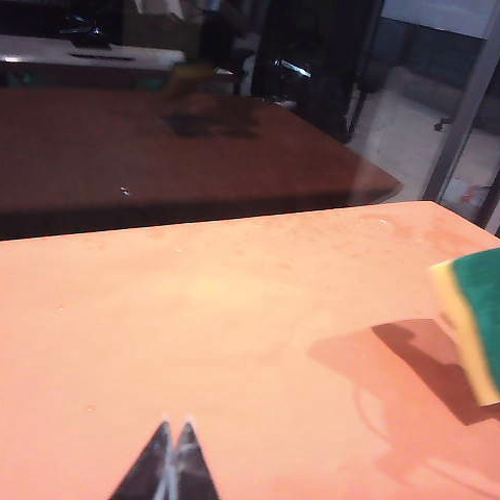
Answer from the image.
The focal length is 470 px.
Q1. The sponge - right of the hand or not?
a. Yes
b. No
A1. a

Q2. How far should I advance the hand so its fingertips are level with the sponge?
a. 119 mm
b. 190 mm
A2. b

